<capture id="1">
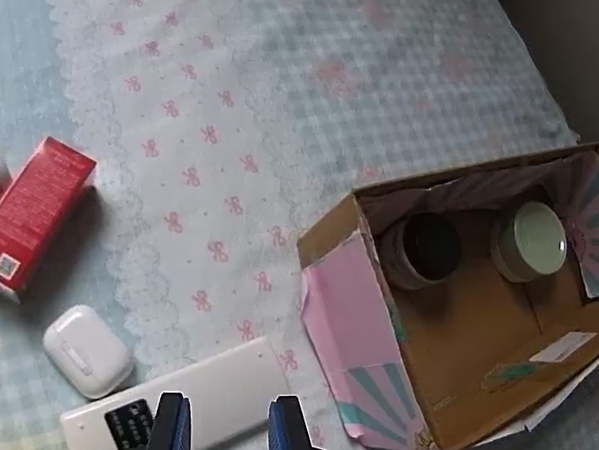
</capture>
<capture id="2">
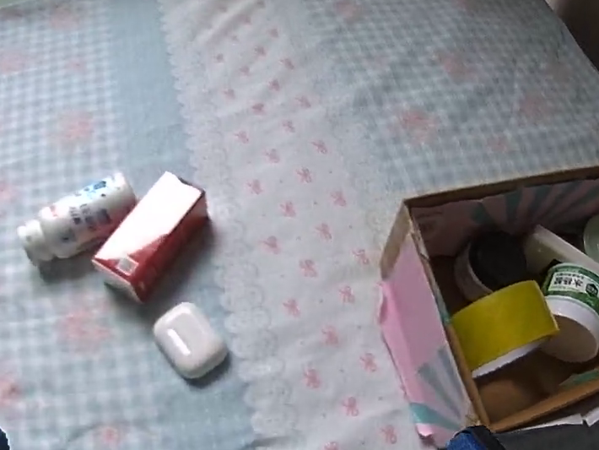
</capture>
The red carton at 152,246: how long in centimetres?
10.9 cm.
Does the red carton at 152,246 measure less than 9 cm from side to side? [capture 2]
Yes.
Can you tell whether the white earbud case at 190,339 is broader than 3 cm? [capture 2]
Yes.
